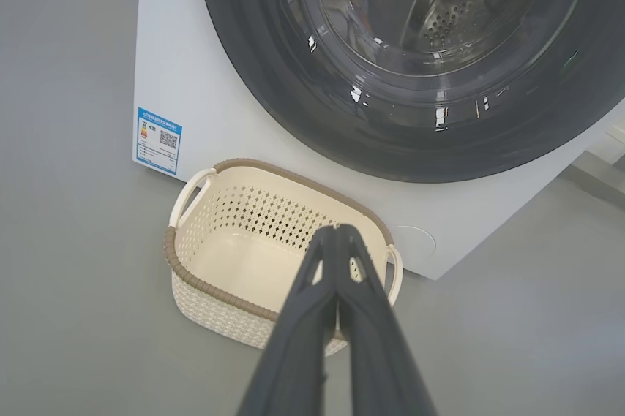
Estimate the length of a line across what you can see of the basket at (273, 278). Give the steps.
Physical size ≈ 22.7 cm
Opposite edges: (247, 345), (313, 182)
Apparent size = √((313 - 247)² + (345 - 182)²) = 176 px
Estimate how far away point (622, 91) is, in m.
0.352
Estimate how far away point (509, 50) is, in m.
0.397
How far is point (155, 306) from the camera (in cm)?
44.0
